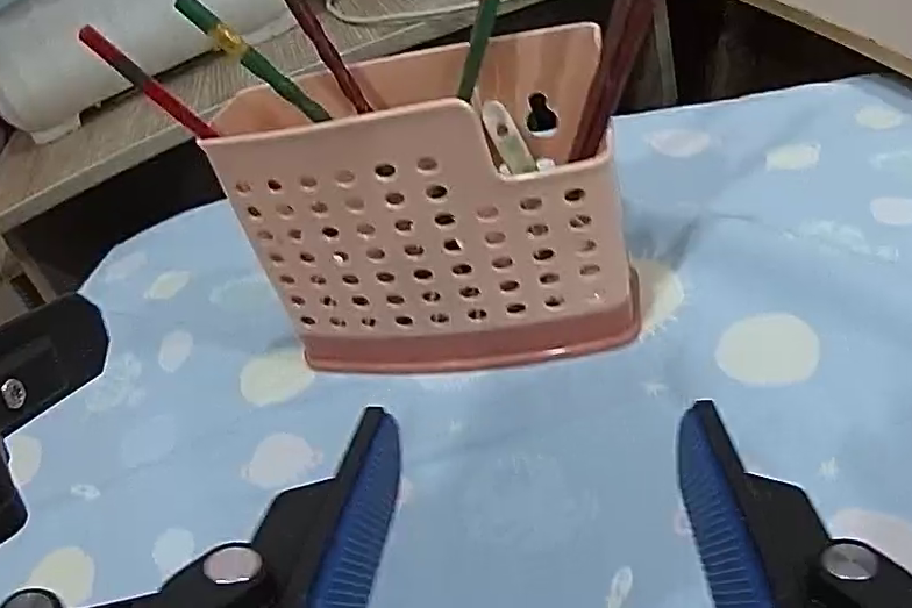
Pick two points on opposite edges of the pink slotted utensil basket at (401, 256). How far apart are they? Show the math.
Physical size ≈ 15.8 cm
Edge pixels: (393, 56), (448, 370)
Apparent size = sqrt((448 - 393)^2 + (370 - 56)^2) = 319 px
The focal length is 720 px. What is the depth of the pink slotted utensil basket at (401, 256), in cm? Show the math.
Depth = focal length * physical size / apparent size = 720 * 15.8 / 319 = 35.7 cm
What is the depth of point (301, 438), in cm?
34.2
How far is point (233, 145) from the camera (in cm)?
29.7
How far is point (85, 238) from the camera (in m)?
0.65
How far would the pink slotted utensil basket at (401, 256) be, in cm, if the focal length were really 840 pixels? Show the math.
Depth = focal length * physical size / apparent size = 840 * 15.8 / 319 = 41.6 cm
